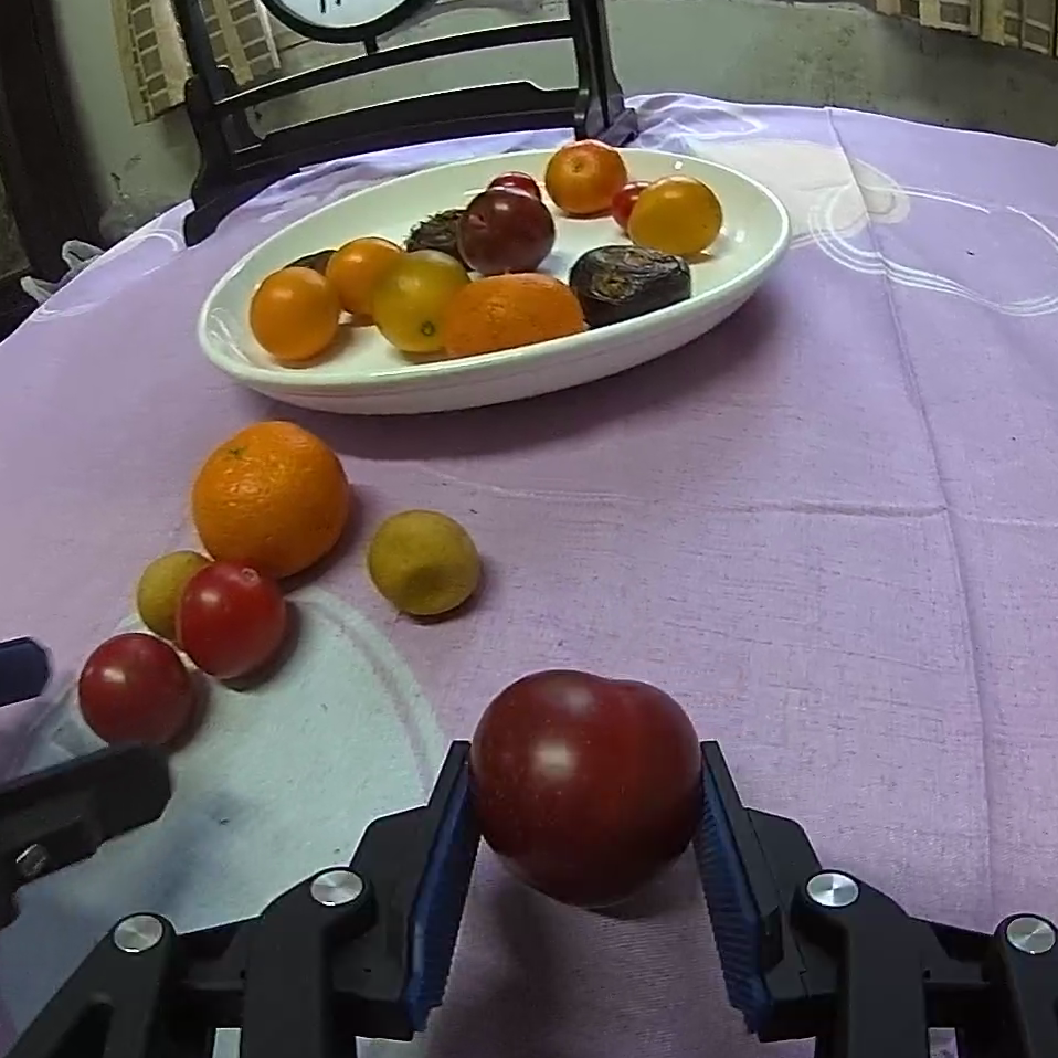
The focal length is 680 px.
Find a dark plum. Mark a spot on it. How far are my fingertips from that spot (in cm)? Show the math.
Where the fingertips would meet: at (592, 776), depth: about 12.9 cm
Dark plum: at (584, 787), depth: about 9.6 cm
Ahead = object depth - fingertip depth = 9.6 - 12.9 = -3.3 cm
Right of the fingertips: about -0.1 cm
Down from the fingertips: about -0.8 cm
Total distance = sqrt(ahead^2 + right^2 + down^2) = sqrt((-3.3)^2 + (-0.1)^2 + (-0.8)^2) = 3.4 cm
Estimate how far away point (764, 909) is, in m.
0.075
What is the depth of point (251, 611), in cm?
15.2
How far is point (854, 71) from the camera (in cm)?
74.3
